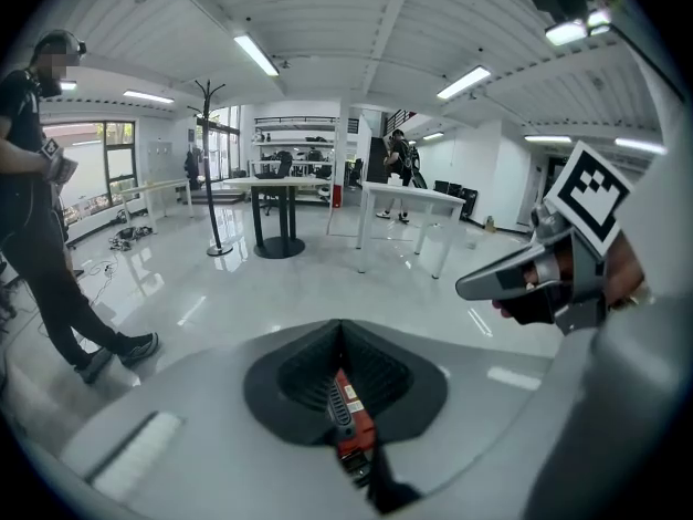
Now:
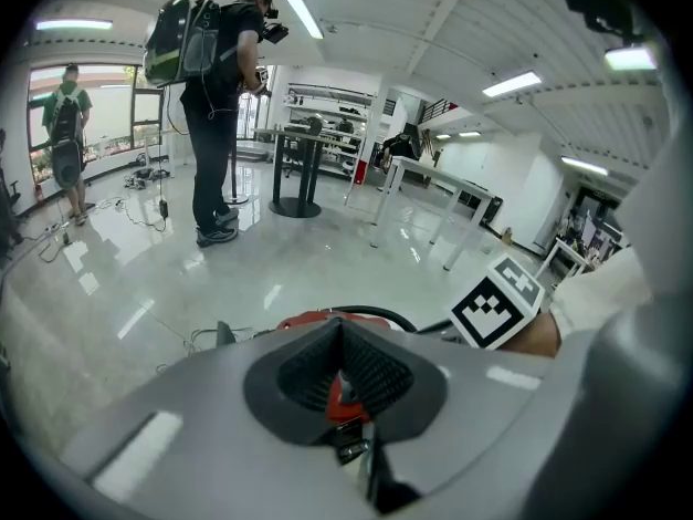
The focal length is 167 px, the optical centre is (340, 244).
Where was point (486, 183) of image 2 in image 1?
[458, 179]
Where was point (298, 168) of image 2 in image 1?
[276, 205]
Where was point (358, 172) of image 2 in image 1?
[335, 196]
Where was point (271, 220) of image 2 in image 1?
[258, 265]
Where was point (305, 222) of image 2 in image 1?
[291, 261]
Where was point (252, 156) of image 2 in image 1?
[230, 198]
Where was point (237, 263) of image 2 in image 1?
[233, 318]
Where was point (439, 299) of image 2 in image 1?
[432, 312]
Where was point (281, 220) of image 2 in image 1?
[268, 263]
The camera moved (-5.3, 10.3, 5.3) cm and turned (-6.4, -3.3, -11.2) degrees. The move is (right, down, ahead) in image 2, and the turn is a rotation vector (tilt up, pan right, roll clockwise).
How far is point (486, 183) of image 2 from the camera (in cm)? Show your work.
Match in image 1: (458, 179)
Lens distortion: too large to triangulate
Depth ~ 369.5 cm
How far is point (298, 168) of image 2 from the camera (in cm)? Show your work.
Match in image 1: (276, 205)
Lens distortion: small
Corrected for the turn = (276, 205) rotated by (6.4, 3.3, 11.2) degrees = (295, 175)
Shift in y = 175 - 168 = 7 px, too small to triangulate
Depth ~ 327.2 cm
